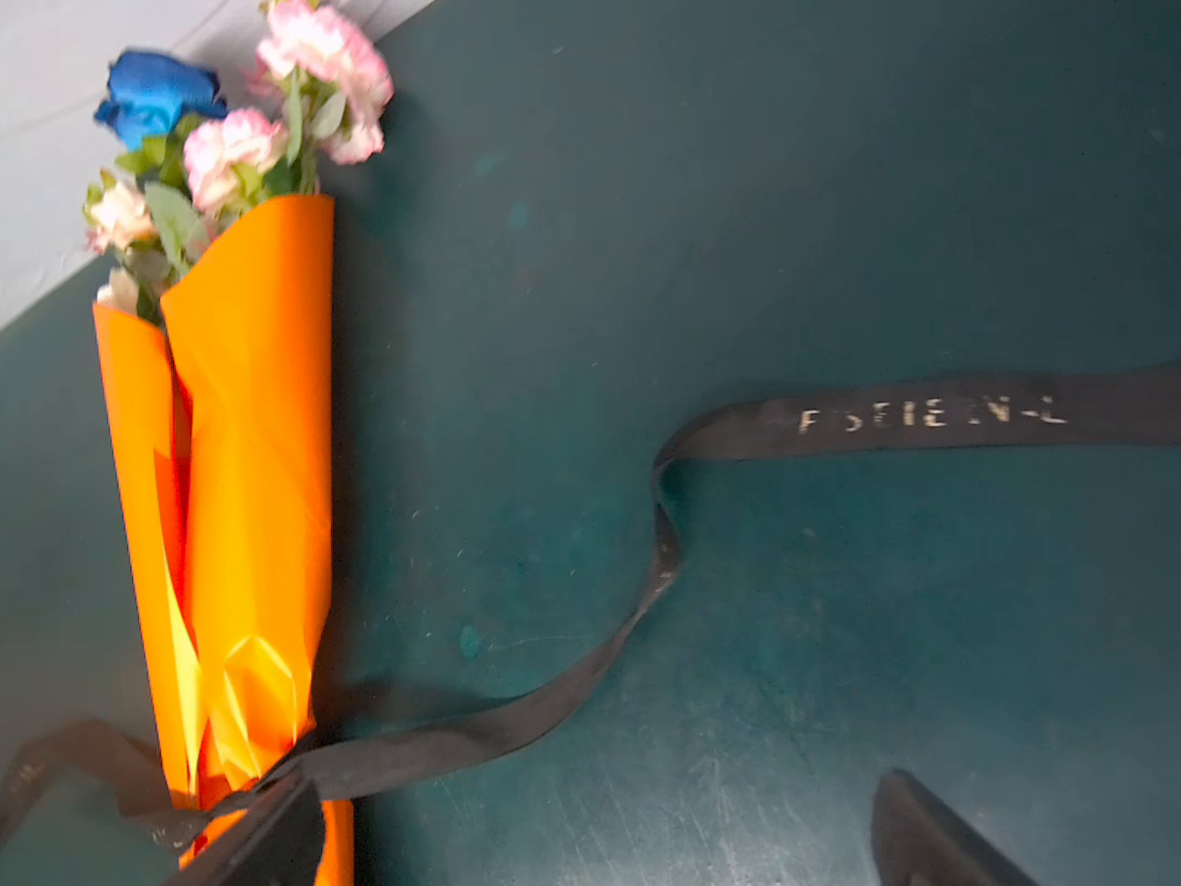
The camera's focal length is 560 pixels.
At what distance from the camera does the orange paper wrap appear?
It's about 29.0 cm away.

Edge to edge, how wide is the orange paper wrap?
The orange paper wrap: about 11.6 cm.

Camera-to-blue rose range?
Around 33.7 cm.

